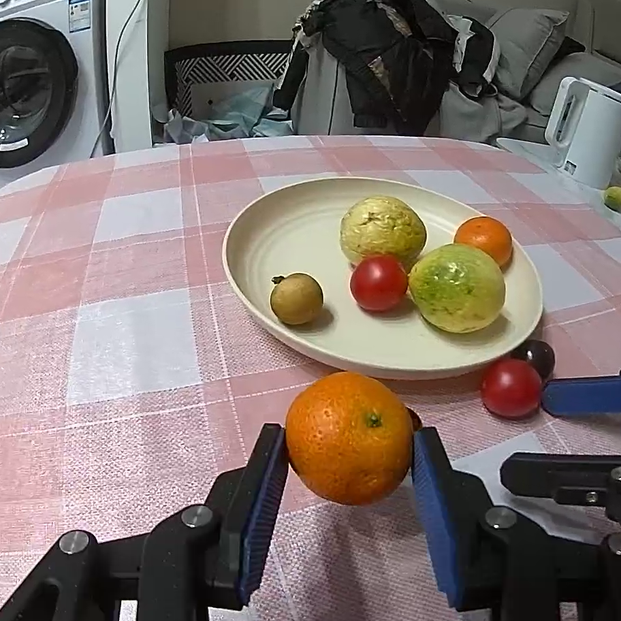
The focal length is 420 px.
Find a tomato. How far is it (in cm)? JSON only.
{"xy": [377, 283], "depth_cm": 22.9}
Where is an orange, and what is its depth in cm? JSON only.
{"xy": [346, 428], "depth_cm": 11.3}
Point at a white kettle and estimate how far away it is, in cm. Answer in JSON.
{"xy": [589, 120], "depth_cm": 68.9}
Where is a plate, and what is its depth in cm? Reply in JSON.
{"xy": [286, 231], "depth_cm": 28.9}
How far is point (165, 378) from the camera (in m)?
0.20
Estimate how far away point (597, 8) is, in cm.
147.7
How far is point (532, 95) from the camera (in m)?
1.32
